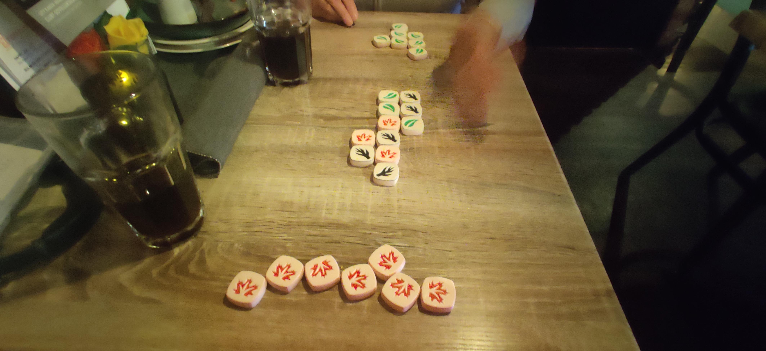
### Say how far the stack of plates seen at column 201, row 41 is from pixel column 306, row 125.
7.1 inches

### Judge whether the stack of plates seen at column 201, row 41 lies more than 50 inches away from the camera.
no

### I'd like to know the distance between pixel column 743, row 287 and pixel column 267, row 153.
32.2 inches

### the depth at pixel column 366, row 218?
14.4 inches

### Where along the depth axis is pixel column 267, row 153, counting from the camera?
16.5 inches

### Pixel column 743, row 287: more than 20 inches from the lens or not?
yes

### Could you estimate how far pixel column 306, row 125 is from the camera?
17.8 inches

